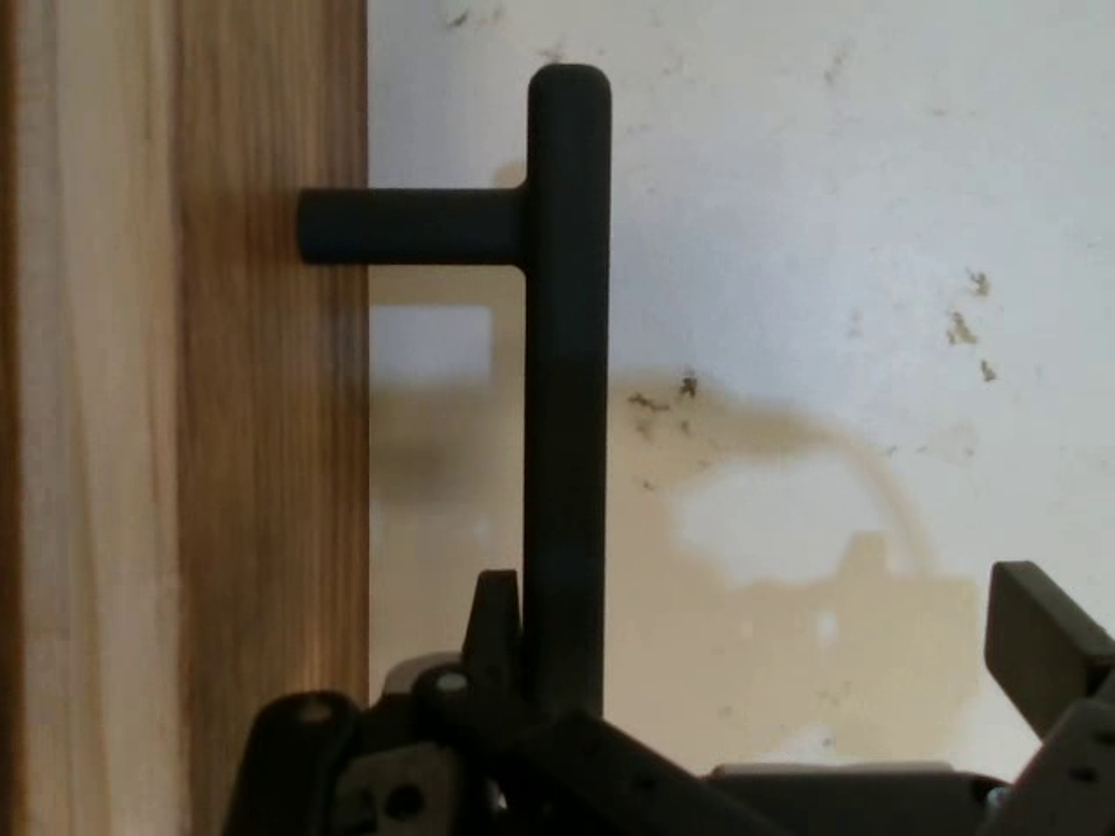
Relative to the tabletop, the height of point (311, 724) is 0.141 metres.
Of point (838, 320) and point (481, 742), point (481, 742) is higher.
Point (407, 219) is 0.066 metres above the tabletop.
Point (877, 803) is 0.144 metres above the tabletop.
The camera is 0.253 metres above the tabletop.
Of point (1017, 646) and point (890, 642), point (890, 642) is lower.
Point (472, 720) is 0.136 metres above the tabletop.
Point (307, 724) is 0.141 metres above the tabletop.
